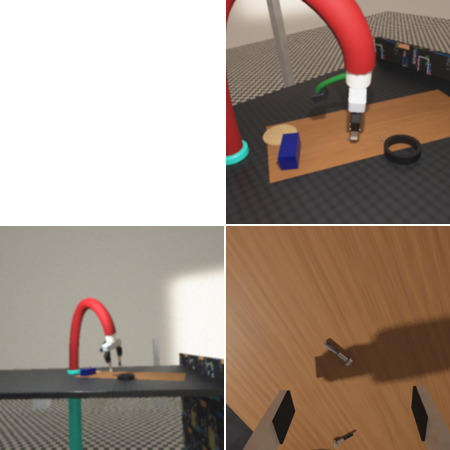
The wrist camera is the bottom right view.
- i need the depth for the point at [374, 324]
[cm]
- About 16 cm
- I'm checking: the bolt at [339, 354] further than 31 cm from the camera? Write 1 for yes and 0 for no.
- 0
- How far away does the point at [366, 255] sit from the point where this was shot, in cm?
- About 14 cm
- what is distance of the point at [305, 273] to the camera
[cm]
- About 14 cm
